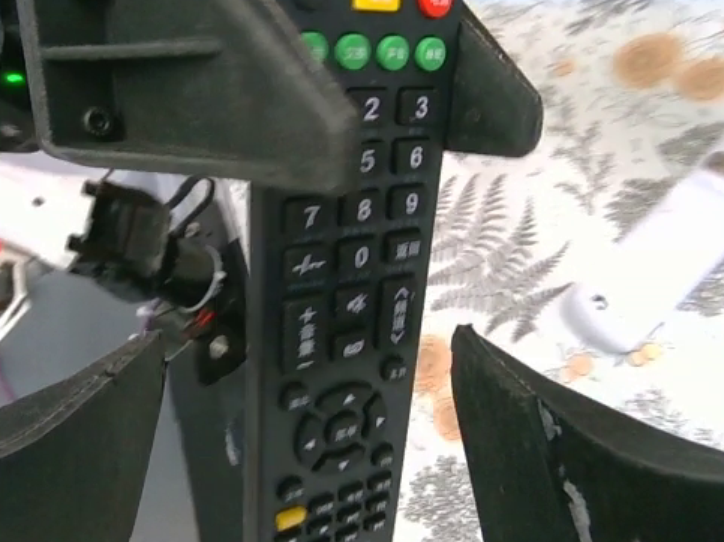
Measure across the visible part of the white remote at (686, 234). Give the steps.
True span: about 4.2 cm
Edges: (657, 205), (717, 265)
Span in the image = sqrt((717 - 657)^2 + (265 - 205)^2) = 85 px
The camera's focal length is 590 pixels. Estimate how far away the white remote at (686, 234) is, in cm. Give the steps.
Distance from the camera = focal length * true span / span in the image = 590 * 4.2 / 85 = 29.2 cm
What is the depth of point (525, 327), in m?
0.36
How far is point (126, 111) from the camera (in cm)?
12.4
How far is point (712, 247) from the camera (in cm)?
29.2
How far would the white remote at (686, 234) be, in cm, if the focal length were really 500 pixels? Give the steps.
Distance from the camera = focal length * true span / span in the image = 500 * 4.2 / 85 = 24.7 cm
